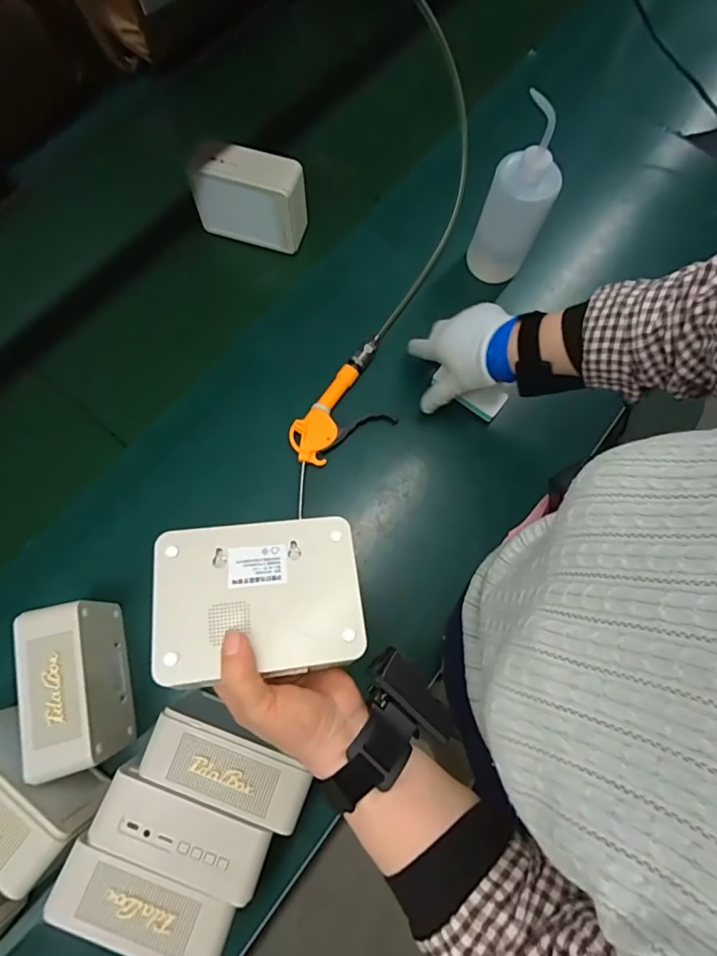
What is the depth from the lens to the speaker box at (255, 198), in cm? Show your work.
Edge pixels: (192, 196), (306, 196)
Actual size across the view ≈ 15.0 cm
Apparent size = 306 - 192 = 114 px
Focal length ≈ 480 px
Depth = focal length · actual size / apparent size = 480 · 15.0 / 114 = 63.2 cm
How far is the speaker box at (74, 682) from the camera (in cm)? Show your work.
Edge pixels: (64, 603), (80, 772)
Actual size across the view ≈ 15.7 cm
Apparent size = √((80 - 64)² + (772 - 603)²) = 170 px
Depth = focal length · actual size / apparent size = 480 · 15.7 / 170 = 44.3 cm
